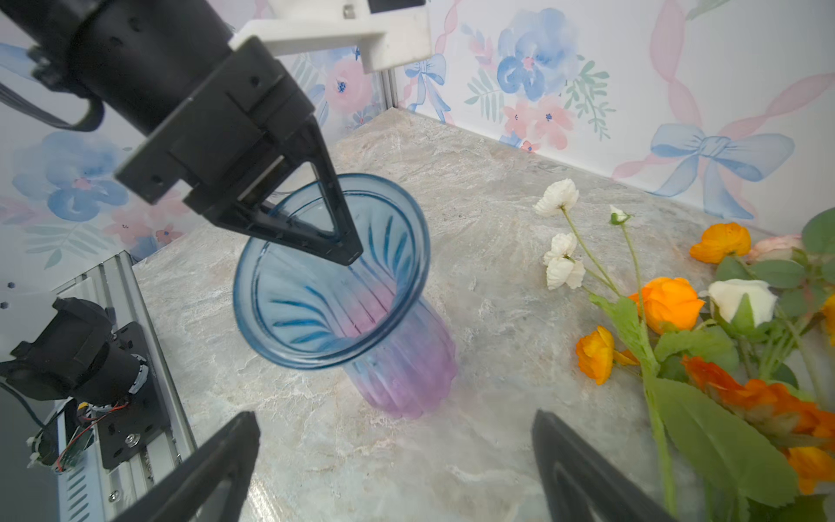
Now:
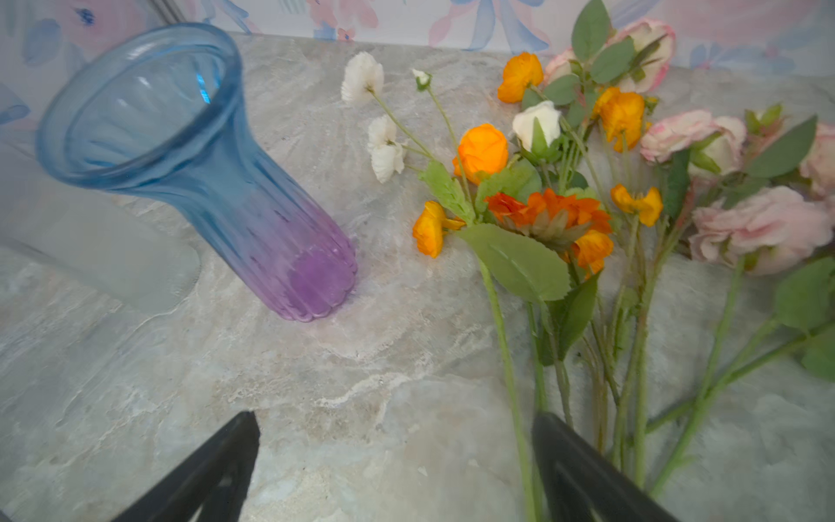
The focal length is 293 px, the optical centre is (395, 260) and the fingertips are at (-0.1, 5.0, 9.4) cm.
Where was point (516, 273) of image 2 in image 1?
[708, 448]
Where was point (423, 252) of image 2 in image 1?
[586, 374]
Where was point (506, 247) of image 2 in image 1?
[704, 418]
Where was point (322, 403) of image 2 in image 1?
[453, 471]
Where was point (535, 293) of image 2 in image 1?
[733, 482]
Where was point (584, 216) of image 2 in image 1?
[823, 431]
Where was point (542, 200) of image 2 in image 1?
[770, 392]
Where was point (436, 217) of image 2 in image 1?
[609, 347]
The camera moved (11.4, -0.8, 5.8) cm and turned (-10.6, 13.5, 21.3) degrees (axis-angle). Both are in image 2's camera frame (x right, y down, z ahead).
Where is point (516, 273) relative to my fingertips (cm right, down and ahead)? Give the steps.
Same point in image 1: (708, 448)
Lens distortion: small
With the camera's turn undone = (708, 448) rotated by (10.6, -13.5, -21.3) degrees = (602, 271)
Disparity in x = 602 - 516 = 86 px
Pixels from centre = 602 - 395 = 207 px
Depth = (focal length * move right - pixels from centre * move ahead) / disparity = (293 * 11.4 - 207 * 5.8) / 86 = (3340.2 - 1200.6) / 86 = 2139.6 / 86 = 24.9 cm
Right of the camera = (x - centre x) * depth / focal length = (516 - 395) * 24.9 / 293 = 10.3 cm
Down from the camera = (y - centre y) * depth / focal length = (273 - 260) * 24.9 / 293 = 1.1 cm
Offset = (right, down, depth) - fingertips = (10.3, 1.1, 24.9) - (-0.1, 5.0, 9.4) = (10.4, -3.9, 15.5) cm
Between the fingers? no
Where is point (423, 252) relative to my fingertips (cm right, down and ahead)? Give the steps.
Same point in image 1: (586, 374)
Lens distortion: small
With the camera's turn undone = (586, 374) rotated by (10.6, -13.5, -21.3) degrees = (510, 253)
Disparity in x = 510 - 423 = 87 px
Pixels from centre = 510 - 395 = 115 px
Depth = (focal length * move right - pixels from centre * move ahead) / disparity = (293 * 11.4 - 115 * 5.8) / 87 = (3340.2 - 667) / 87 = 2673.2 / 87 = 30.7 cm
Right of the camera ≈ 3.0 cm
Down from the camera ≈ -0.7 cm
Offset = (right, down, depth) - fingertips = (3.0, -0.7, 30.7) - (-0.1, 5.0, 9.4) = (3.1, -5.7, 21.3) cm
Between the fingers? no
